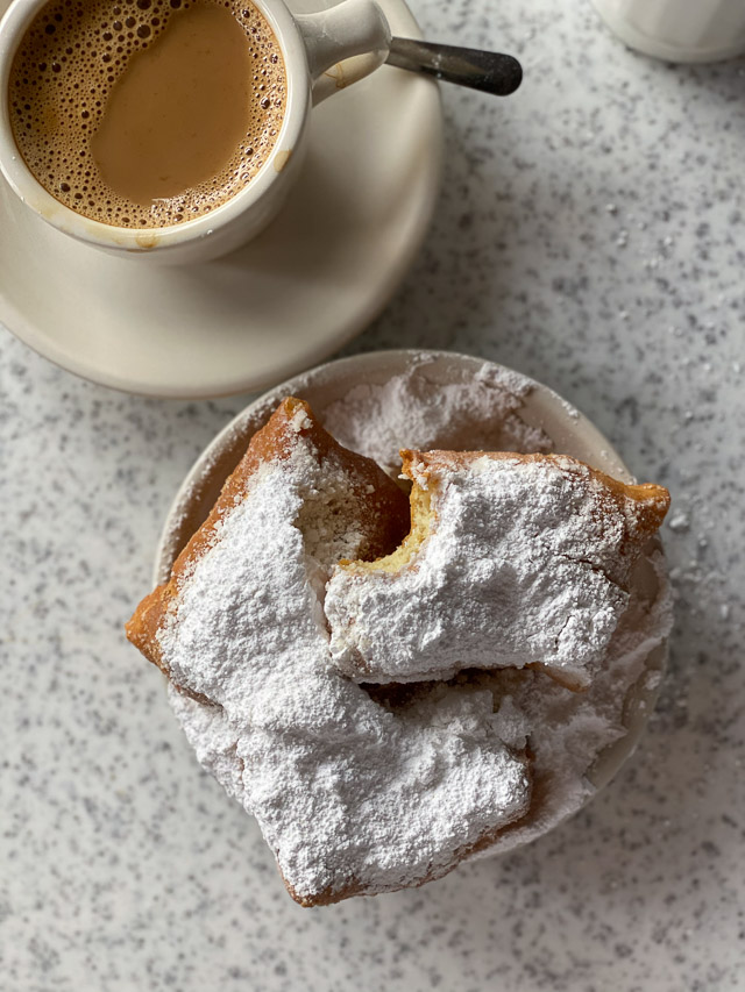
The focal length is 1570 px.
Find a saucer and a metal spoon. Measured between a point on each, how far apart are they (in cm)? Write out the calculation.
Saucer: pixel (562, 441), depth: about 47.3 cm
Metal spoon: pixel (459, 65), depth: about 48.0 cm
Gap across the image: about 11.9 cm
Depth gap = 48.0 - 47.3 = 0.7 cm
Total distance = sqrt(gap across the image^2 + depth gap^2) = sqrt(11.9^2 + 0.7^2) = 11.9 cm
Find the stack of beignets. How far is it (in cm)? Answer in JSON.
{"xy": [383, 621], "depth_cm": 40.8}
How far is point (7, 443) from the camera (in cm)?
53.5
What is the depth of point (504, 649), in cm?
41.9
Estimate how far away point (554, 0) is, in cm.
52.0
